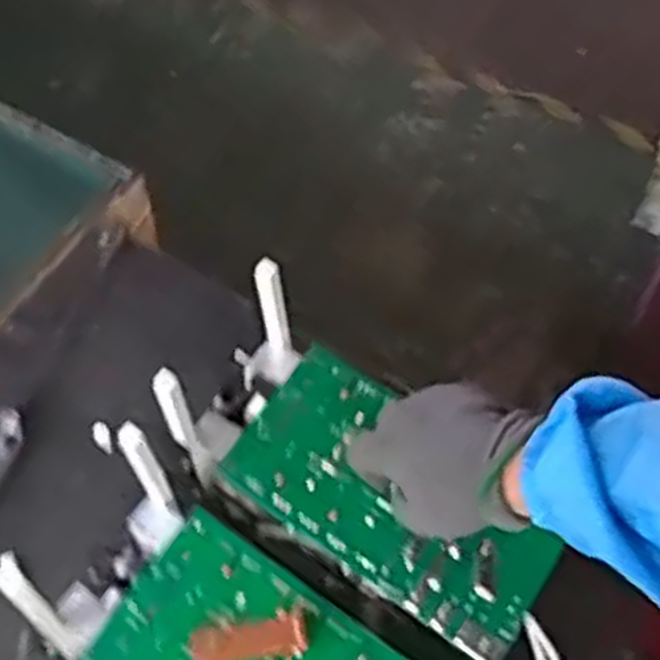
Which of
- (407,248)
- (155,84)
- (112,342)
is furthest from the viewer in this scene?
(155,84)

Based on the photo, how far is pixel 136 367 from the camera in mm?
932

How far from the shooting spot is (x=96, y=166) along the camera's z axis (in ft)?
3.319

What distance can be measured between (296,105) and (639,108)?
32.60 inches

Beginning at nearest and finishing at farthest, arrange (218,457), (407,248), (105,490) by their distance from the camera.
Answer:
1. (218,457)
2. (105,490)
3. (407,248)

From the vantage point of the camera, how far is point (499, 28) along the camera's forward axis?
2213mm

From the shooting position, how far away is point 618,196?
194.4 cm

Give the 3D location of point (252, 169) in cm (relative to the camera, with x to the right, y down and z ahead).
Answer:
(-17.0, -35.1, 200.4)

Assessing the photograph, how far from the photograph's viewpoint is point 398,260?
1.941m

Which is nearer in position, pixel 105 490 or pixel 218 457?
pixel 218 457

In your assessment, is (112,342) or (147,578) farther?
(112,342)

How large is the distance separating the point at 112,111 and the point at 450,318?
0.904 metres

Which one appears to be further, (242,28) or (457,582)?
(242,28)

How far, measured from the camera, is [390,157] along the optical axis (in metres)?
2.166

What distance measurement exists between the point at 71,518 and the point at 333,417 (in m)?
0.272

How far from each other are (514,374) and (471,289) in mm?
189

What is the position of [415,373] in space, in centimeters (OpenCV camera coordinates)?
(16.7, 7.9, 187.8)

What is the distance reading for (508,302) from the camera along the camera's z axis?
1880 mm

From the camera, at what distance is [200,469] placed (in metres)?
0.706

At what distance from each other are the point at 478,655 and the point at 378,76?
5.648 feet

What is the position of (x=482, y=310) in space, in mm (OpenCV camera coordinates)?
(303, -44, 1897)

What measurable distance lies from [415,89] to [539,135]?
313mm

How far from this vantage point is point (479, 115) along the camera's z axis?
2.017 metres
